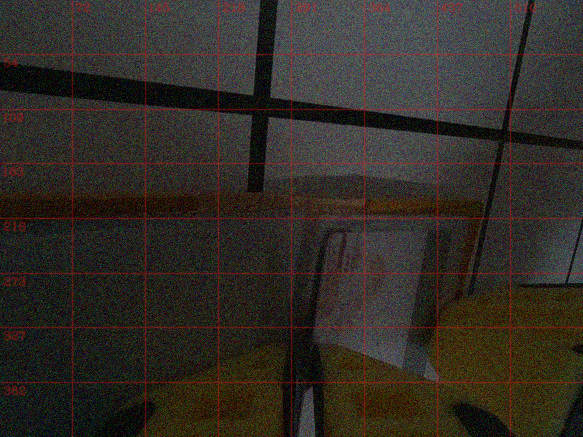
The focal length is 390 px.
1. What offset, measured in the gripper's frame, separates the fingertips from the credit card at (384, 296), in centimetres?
Right by 2.2 centimeters, up by 0.5 centimeters and forward by 1.8 centimeters.
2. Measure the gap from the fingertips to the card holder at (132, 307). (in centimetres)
4.5 centimeters.
